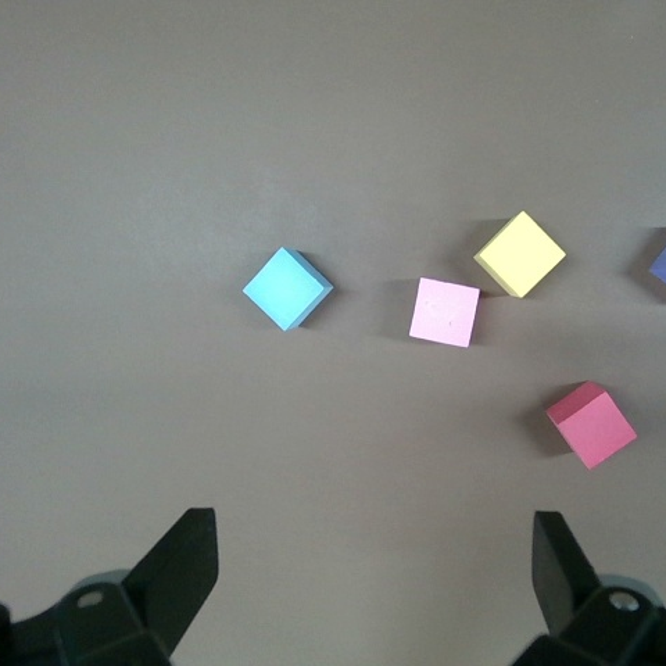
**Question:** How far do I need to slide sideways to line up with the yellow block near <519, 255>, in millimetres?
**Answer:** 119 millimetres to the right

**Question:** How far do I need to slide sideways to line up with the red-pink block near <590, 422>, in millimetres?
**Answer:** 195 millimetres to the right

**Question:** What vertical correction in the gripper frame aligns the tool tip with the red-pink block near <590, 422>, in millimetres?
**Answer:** 56 millimetres down

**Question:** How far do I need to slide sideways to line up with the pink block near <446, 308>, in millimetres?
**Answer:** 47 millimetres to the right

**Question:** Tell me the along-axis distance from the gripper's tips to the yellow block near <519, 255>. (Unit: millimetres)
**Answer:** 374 millimetres

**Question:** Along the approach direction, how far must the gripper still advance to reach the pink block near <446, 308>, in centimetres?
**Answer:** 37.8 centimetres

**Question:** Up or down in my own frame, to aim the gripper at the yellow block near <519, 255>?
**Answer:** up

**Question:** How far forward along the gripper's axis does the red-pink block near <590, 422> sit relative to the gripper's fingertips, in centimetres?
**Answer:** 37.9 centimetres

